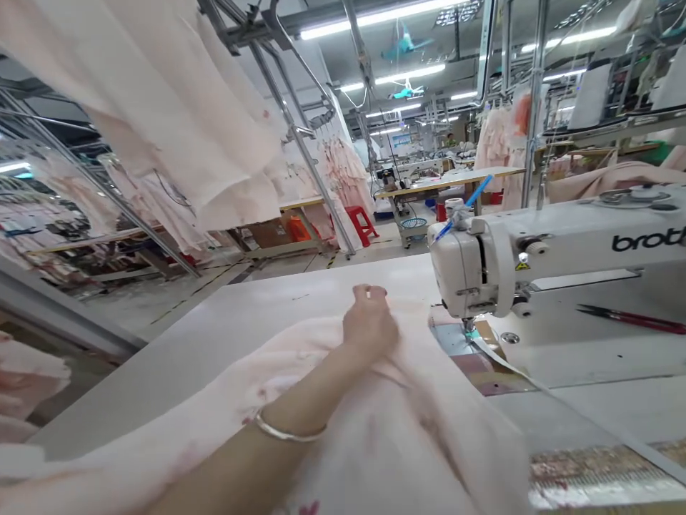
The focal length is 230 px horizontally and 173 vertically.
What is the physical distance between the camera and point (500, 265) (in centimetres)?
14.2

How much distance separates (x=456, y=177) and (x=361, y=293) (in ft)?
11.914

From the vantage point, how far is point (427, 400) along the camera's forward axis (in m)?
0.195

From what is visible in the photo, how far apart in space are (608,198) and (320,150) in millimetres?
2538

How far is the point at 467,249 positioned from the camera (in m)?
0.176

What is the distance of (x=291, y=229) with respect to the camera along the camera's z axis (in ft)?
9.753

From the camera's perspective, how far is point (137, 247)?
2743 mm

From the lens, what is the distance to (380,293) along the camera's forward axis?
1.010 ft

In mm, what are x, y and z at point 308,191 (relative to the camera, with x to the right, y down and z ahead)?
(-313, -860, 2365)

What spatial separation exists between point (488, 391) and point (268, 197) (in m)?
0.515

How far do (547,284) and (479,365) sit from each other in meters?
0.237

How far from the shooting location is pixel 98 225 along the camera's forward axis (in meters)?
2.775

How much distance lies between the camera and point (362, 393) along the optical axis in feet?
0.865

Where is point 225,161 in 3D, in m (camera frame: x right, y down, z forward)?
(-0.157, -0.176, 0.359)

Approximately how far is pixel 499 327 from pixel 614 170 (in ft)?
1.202

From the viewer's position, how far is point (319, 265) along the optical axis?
2474 mm

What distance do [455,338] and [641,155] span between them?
2.996m

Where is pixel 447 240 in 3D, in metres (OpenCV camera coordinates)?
(0.092, -0.020, 0.187)
